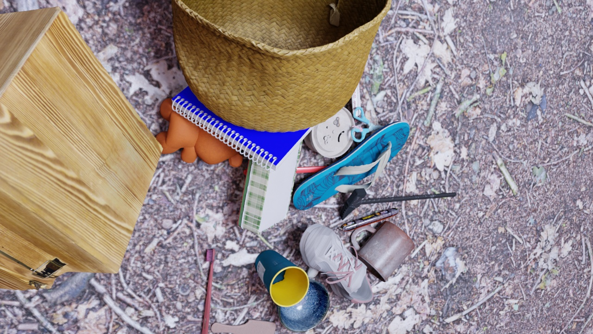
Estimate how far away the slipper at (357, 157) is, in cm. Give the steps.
Edges: (294, 207), (409, 127)
Physical size across the view ≈ 28.7 cm
Apparent size = √((409 - 294)² + (207 - 127)²) = 140 px
Focal length ≈ 430 px
Distance from the camera = focal length × physical size / apparent size = 430 × 28.7 / 140 = 88.2 cm
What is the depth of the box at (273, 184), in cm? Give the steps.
Edges: (301, 142), (242, 228)
Physical size across the view ≈ 19.3 cm
Apparent size = √((301 - 242)² + (228 - 142)²) = 104 px
Distance from the camera = focal length × physical size / apparent size = 430 × 19.3 / 104 = 79.8 cm
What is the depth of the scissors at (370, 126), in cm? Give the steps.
Edges: (354, 108), (370, 131)
Physical size across the view ≈ 5.9 cm
Apparent size = √((370 - 354)² + (131 - 108)²) = 28 px
Distance from the camera = focal length × physical size / apparent size = 430 × 5.9 / 28 = 90.6 cm
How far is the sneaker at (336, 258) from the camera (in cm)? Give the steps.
Edges: (304, 231), (371, 299)
Physical size across the view ≈ 19.5 cm
Apparent size = √((371 - 304)² + (299 - 231)²) = 95 px
Distance from the camera = focal length × physical size / apparent size = 430 × 19.5 / 95 = 88.3 cm
